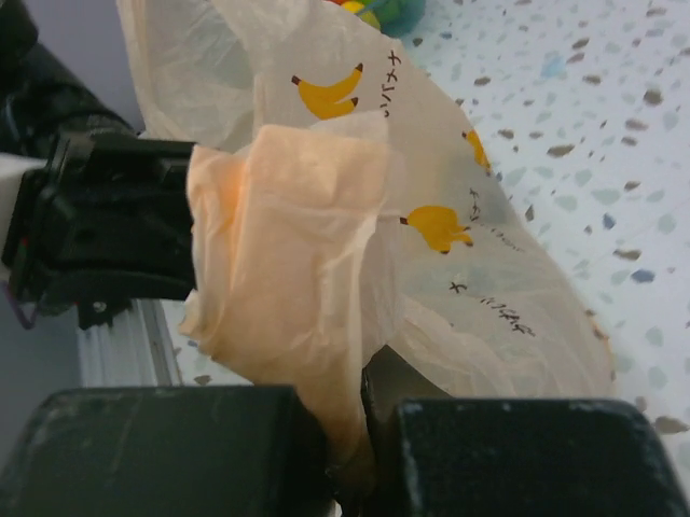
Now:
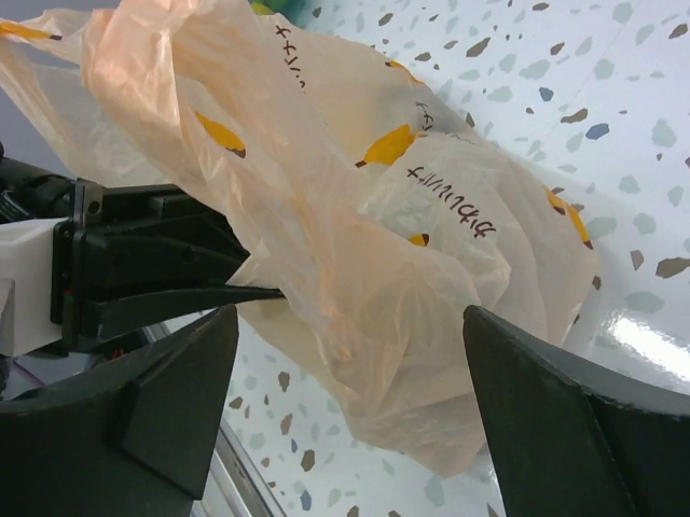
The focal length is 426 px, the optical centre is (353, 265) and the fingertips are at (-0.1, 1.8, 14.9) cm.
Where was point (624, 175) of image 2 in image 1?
[653, 326]
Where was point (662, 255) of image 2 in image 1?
[662, 412]
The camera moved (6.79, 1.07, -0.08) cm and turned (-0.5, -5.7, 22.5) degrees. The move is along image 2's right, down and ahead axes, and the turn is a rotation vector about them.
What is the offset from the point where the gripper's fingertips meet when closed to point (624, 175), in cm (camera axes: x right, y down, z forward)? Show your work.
Same point in image 1: (653, 326)
Lens distortion: small
With the camera's turn undone = (653, 326) rotated by (0.5, 5.7, -22.5) degrees = (720, 189)
Parallax in x = 720 - 624 = 96 px
Pixels from centre = 720 - 353 = 367 px
Depth = (focal length * move right - pixels from centre * move ahead) / parallax = (426 * 6.79 - 367 * (-0.08)) / 96 = (2892.54 - (-29.36)) / 96 = 2921.9 / 96 = 30.4 cm
Right of the camera: about 19.6 cm
Down from the camera: about -6.5 cm
From the fingertips = (right, down, depth) - fingertips = (19.6, -6.5, 30.4) - (-0.1, 1.8, 14.9) = (19.7, -8.3, 15.5) cm
Is that point where the fingertips would close? no
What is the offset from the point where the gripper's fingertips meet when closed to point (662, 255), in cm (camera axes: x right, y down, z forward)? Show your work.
Same point in image 1: (662, 412)
Lens distortion: small
With the camera's turn undone = (662, 412) rotated by (0.5, 5.7, -22.5) degrees = (767, 272)
Parallax in x = 767 - 662 = 105 px
Pixels from centre = 767 - 353 = 414 px
Depth = (focal length * move right - pixels from centre * move ahead) / parallax = (426 * 6.79 - 414 * (-0.08)) / 105 = (2892.54 - (-33.12)) / 105 = 2925.66 / 105 = 27.9 cm
Right of the camera: about 20.6 cm
Down from the camera: about -0.6 cm
From the fingertips = (right, down, depth) - fingertips = (20.6, -0.6, 27.9) - (-0.1, 1.8, 14.9) = (20.7, -2.4, 13.0) cm
Is that point where the fingertips would close? no
